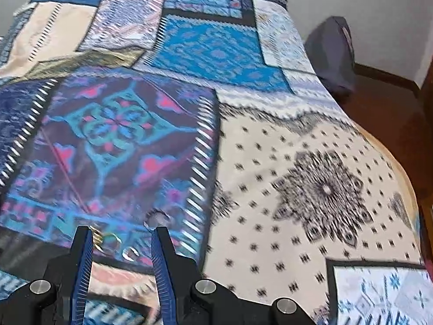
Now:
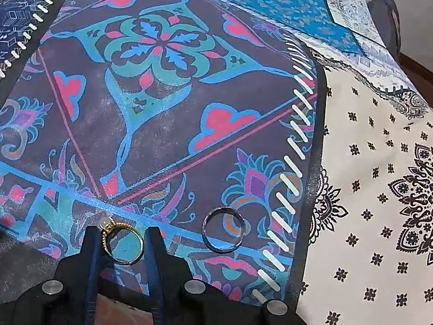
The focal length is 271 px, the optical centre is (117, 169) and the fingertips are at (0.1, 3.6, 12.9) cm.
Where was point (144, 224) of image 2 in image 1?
[114, 224]
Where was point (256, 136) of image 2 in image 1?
[173, 170]
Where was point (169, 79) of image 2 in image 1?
[121, 145]
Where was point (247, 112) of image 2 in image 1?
[166, 157]
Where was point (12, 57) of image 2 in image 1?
[25, 133]
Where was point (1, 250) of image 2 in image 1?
[35, 248]
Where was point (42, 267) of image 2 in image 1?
[60, 253]
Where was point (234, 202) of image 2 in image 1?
[162, 207]
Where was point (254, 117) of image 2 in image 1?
[171, 159]
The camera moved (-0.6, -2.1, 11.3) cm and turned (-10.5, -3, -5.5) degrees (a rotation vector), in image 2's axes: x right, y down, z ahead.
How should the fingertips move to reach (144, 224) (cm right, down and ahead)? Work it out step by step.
In image 1: (114, 224)
Lens distortion: small
Without the rotation = (114, 224) rotated by (10.5, 3, 5.5) degrees = (125, 174)
Disparity in y = 174 - 224 = -50 px
Pixels from centre = 174 - 169 = 5 px
Depth = (focal length × move down - pixels from centre × move ahead) / disparity = (271 × (-2.1) - 5 × 11.3) / (-50) = (-569.1 - 56.5) / (-50) = -625.6 / (-50) = 12.5 cm
Right of the camera = (x - centre x) × depth / focal length = (144 - 117) × 12.5 / 271 = 1.2 cm
Down from the camera = (y - centre y) × depth / focal length = (224 - 169) × 12.5 / 271 = 2.5 cm
Offset = (right, down, depth) - fingertips = (1.2, 2.5, 12.5) - (0.1, 3.6, 12.9) = (1.1, -1.1, -0.4) cm
Between the fingers? maybe
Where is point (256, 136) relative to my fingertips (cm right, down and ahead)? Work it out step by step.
In image 1: (173, 170)
Lens distortion: too large to triangulate
Depth ≈ 12.5 cm
Right of the camera ≈ 7.1 cm
Down from the camera ≈ -1.7 cm
Offset = (right, down, depth) - fingertips = (7.1, -1.7, 12.5) - (0.1, 3.6, 12.9) = (7.0, -5.3, -0.4) cm
Between the fingers? no
